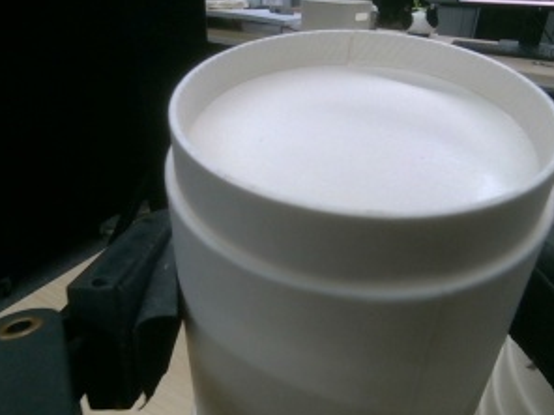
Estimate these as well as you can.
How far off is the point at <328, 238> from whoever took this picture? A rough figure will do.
around 5 cm
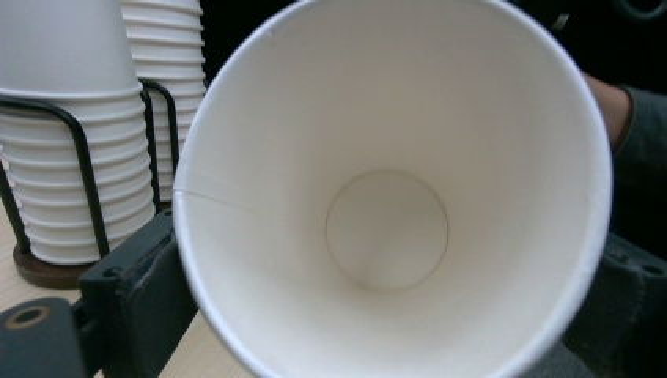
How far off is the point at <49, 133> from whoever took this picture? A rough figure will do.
around 20 cm
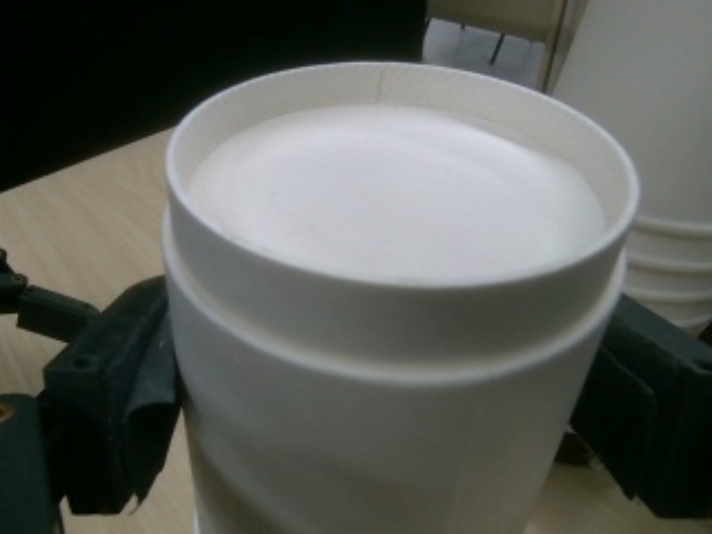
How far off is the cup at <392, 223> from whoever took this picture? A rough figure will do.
around 7 cm
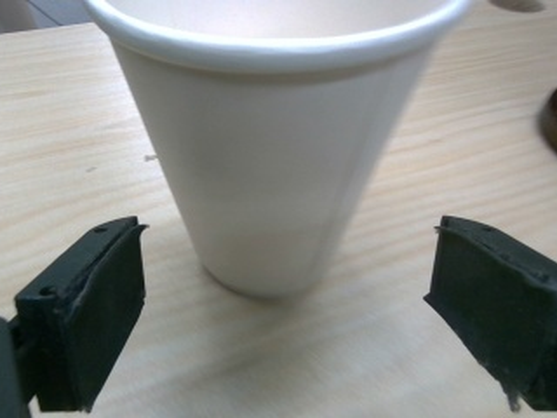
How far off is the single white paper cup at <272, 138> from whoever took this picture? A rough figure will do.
around 8 cm
